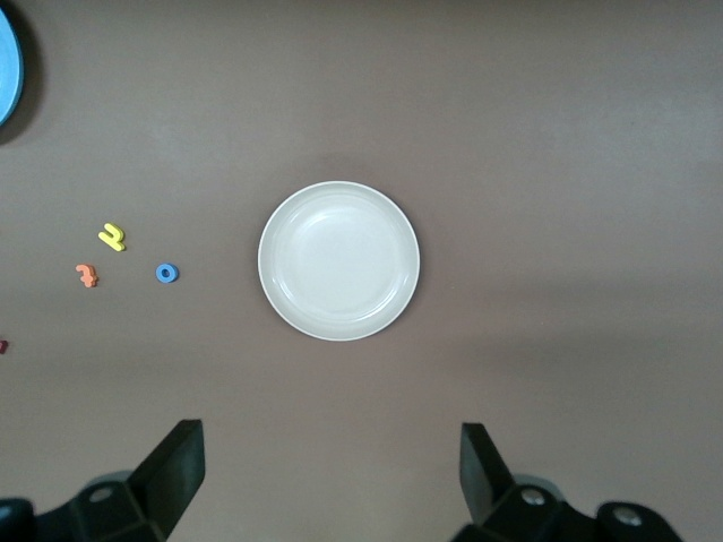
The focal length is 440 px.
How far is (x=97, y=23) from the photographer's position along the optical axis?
0.526 m

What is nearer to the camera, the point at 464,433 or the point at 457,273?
the point at 464,433

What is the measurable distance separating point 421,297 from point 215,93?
1.180ft

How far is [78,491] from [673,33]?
989 millimetres

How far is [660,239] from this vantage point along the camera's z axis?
0.541m

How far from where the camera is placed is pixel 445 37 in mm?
513

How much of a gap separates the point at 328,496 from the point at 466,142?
0.517 metres

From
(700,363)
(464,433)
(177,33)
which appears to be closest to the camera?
(464,433)

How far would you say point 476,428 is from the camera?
138 mm

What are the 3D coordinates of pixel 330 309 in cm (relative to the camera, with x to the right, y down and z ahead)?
(-3.9, 5.0, 56.8)

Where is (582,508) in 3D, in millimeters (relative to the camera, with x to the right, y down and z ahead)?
(310, 334, 605)

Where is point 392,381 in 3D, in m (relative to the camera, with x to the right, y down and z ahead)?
(0.041, 0.149, 0.587)

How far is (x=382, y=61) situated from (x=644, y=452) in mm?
618

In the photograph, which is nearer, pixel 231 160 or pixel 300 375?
pixel 231 160

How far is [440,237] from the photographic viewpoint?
1.812 ft

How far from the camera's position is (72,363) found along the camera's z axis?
604mm

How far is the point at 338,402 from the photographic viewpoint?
0.596 metres

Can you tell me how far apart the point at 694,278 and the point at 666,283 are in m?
0.034

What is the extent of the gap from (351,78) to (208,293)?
1.072 feet

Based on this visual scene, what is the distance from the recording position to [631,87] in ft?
1.683

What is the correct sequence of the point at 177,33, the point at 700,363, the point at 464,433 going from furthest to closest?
the point at 700,363
the point at 177,33
the point at 464,433

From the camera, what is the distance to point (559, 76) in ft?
1.688
